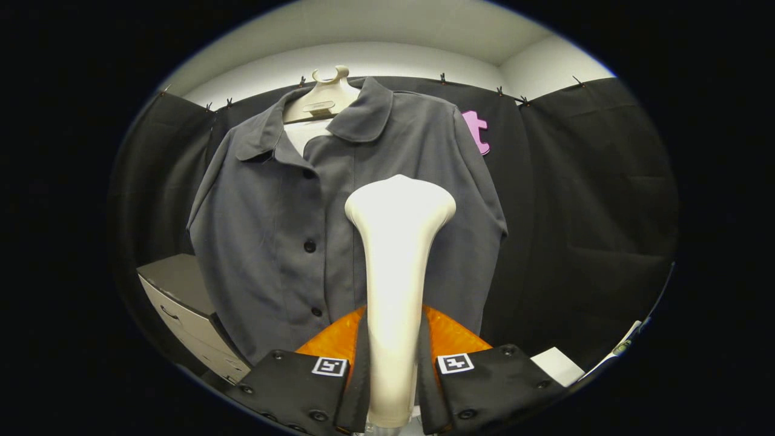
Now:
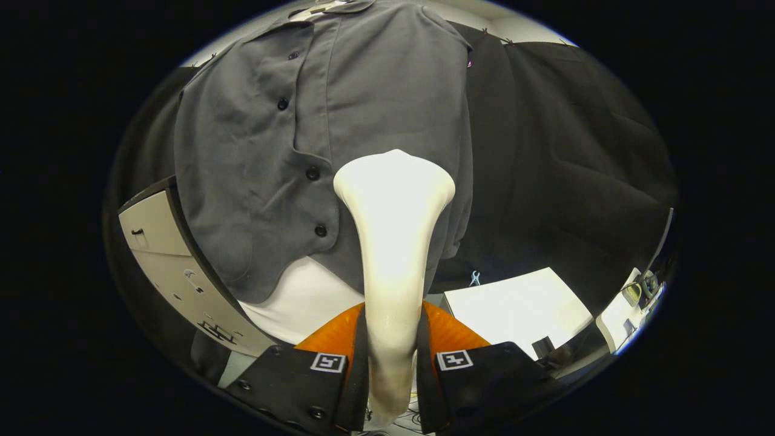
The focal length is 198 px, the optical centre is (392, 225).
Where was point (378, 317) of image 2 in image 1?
moved
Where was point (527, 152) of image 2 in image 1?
[544, 246]
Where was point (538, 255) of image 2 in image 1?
[548, 340]
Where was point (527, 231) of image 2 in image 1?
[539, 320]
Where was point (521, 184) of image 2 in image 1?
[536, 277]
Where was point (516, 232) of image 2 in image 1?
[529, 322]
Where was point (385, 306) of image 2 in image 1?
moved
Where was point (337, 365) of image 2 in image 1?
on the gripper
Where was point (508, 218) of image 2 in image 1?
[522, 310]
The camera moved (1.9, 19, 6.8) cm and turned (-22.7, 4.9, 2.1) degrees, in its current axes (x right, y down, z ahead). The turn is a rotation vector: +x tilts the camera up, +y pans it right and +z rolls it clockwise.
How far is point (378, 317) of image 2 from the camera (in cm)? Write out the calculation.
Match in image 1: it moved, so can't triangulate
Estimated depth: about 10.9 cm
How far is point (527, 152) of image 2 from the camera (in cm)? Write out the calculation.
Match in image 1: (544, 246)
Lens distortion: too large to triangulate
Estimated depth: about 78.2 cm
